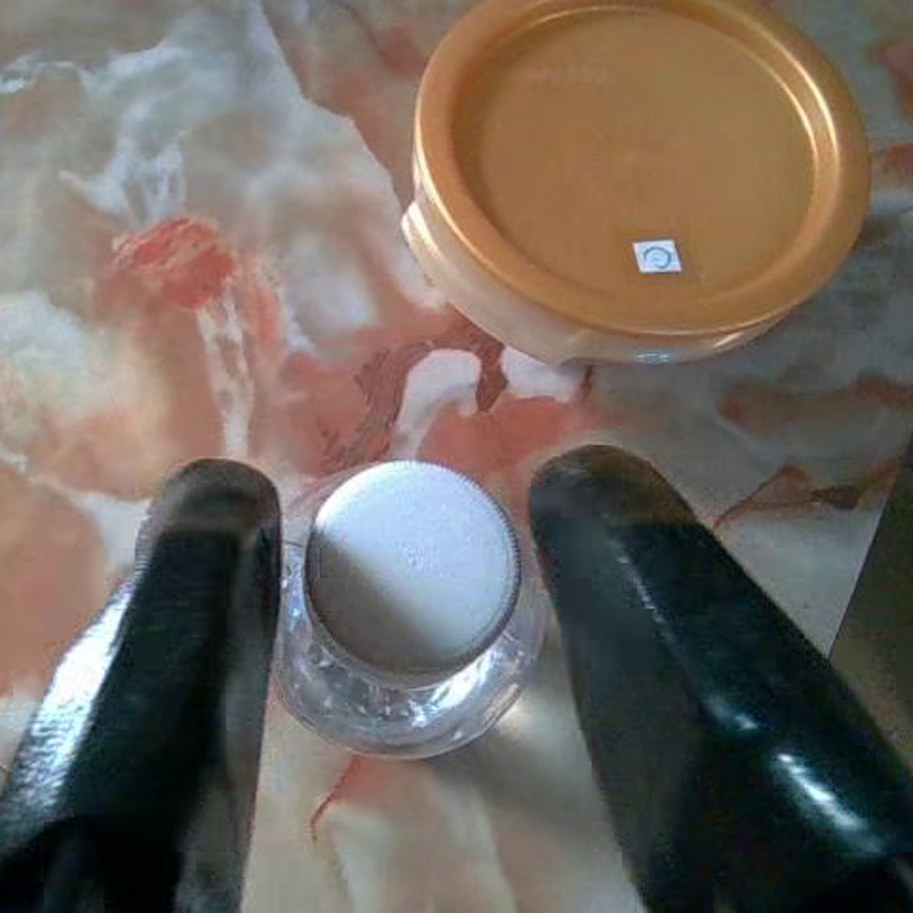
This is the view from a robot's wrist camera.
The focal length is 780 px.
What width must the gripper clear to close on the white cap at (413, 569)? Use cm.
Approx. 2.7 cm.
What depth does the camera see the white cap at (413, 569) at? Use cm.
Approx. 9.8 cm.
